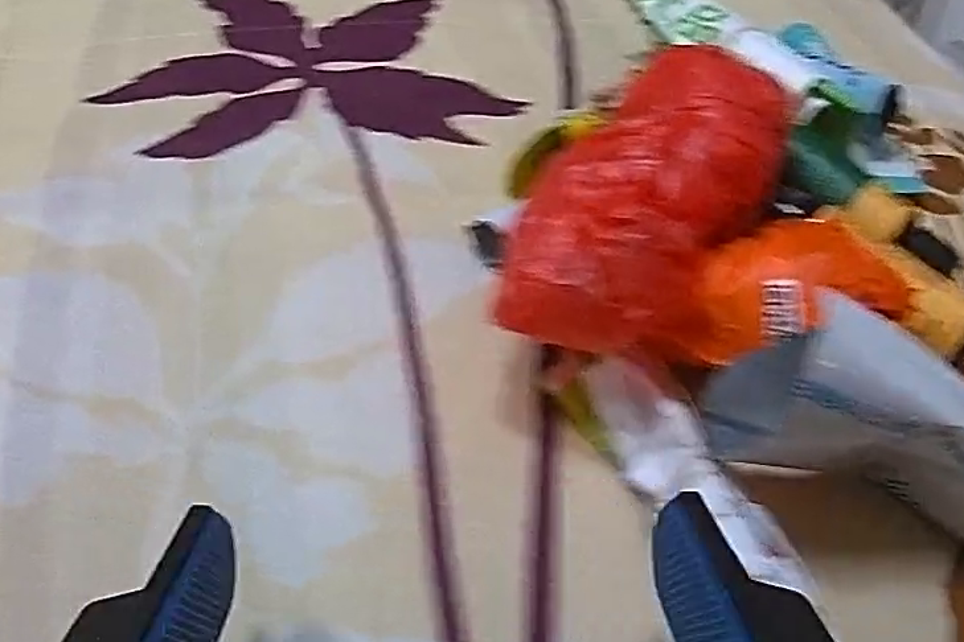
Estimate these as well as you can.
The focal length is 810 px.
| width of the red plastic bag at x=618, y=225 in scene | 3 centimetres. |
